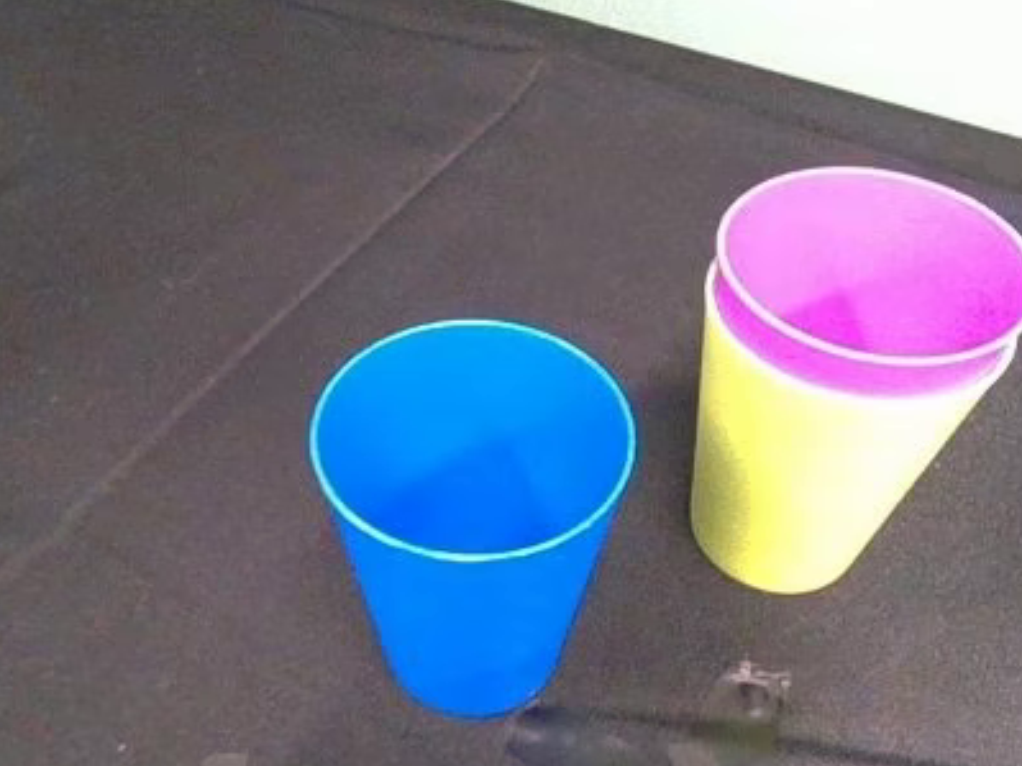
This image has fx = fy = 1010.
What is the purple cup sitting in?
The purple cup is sitting inside the yellow cup.
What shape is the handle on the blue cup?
The blue cup has no handle; its sides are plain.
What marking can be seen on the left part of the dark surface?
A faint, lighter crease runs diagonally across it.
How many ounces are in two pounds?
32 ounces
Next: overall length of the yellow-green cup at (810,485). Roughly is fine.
10 centimeters
